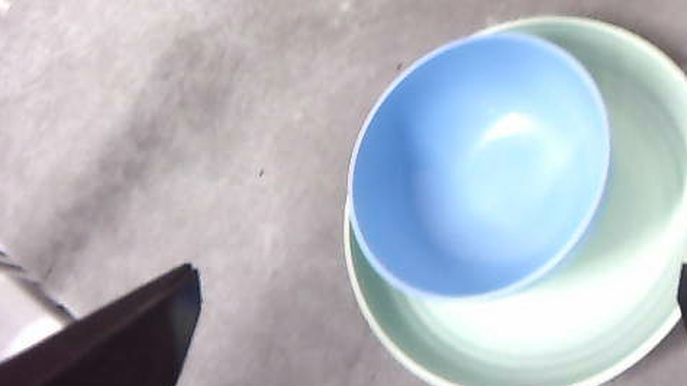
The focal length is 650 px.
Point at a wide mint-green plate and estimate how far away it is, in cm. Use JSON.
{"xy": [541, 344], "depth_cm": 31.9}
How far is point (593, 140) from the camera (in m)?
0.319
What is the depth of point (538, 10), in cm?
39.9
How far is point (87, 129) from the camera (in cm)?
57.1
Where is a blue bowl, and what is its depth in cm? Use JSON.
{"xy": [483, 148], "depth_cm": 37.2}
